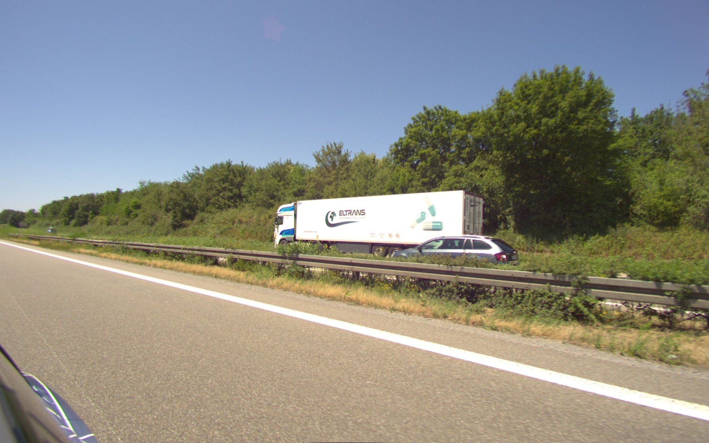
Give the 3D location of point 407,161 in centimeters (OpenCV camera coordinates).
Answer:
(620, -611, 3947)

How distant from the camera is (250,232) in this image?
165 feet

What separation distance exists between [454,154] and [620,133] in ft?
42.3

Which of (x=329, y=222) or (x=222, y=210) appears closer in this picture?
(x=329, y=222)

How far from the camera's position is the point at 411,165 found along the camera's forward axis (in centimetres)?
3900

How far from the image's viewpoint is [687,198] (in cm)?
2303

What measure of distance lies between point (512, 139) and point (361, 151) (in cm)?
3410

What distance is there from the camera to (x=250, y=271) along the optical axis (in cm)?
1158

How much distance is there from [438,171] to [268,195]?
29.0 meters

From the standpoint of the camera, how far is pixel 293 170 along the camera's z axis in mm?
66923

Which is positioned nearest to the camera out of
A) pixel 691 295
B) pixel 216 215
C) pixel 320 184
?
pixel 691 295

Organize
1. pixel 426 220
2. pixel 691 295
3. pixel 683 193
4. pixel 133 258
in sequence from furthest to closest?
pixel 683 193 → pixel 426 220 → pixel 133 258 → pixel 691 295

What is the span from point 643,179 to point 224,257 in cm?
3293

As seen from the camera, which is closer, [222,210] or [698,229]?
[698,229]

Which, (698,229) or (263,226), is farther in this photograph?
(263,226)

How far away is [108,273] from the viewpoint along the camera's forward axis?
471 inches

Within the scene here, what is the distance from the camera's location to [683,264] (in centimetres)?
515

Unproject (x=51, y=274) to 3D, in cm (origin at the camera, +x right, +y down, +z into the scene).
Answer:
(-951, 169, 1176)

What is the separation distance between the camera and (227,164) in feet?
221

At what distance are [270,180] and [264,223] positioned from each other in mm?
10280

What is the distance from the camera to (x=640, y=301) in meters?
5.43

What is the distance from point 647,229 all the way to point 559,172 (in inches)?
272

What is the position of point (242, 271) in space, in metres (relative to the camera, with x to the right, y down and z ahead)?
(-3.46, 1.63, 11.99)
